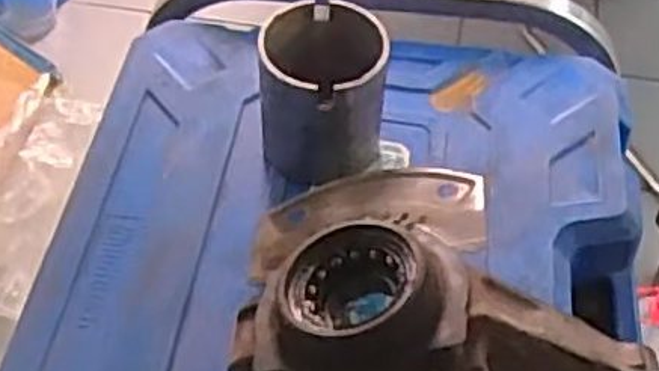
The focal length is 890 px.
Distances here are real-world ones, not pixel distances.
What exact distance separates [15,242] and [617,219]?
1088 mm

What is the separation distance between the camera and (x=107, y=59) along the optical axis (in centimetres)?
212.5

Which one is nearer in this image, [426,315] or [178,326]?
[426,315]

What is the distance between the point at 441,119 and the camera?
0.689m

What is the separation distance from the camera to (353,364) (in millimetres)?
459

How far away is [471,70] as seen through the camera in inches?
28.27

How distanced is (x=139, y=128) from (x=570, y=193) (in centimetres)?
33.1

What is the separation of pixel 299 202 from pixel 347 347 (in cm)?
14.0

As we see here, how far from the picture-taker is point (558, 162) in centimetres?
65.9

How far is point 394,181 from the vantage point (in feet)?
1.847

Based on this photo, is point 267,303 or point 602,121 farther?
point 602,121

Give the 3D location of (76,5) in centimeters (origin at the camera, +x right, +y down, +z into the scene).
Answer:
(-62.3, -44.5, 222.2)

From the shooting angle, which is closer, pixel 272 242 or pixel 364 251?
pixel 364 251

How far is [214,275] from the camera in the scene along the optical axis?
61.0 centimetres

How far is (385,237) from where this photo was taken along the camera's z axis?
490 millimetres

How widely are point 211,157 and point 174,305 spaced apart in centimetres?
13.3

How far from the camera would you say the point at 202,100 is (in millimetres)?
713

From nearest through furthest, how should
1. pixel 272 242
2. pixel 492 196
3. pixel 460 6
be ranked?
pixel 272 242 → pixel 492 196 → pixel 460 6

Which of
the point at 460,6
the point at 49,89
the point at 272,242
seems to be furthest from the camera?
the point at 49,89

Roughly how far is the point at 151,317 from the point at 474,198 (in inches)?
8.88

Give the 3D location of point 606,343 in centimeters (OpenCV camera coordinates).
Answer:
(15.7, 8.9, 50.0)

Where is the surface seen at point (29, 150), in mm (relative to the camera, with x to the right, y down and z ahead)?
(-468, -56, 1423)

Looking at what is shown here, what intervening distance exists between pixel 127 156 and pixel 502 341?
1.109 feet
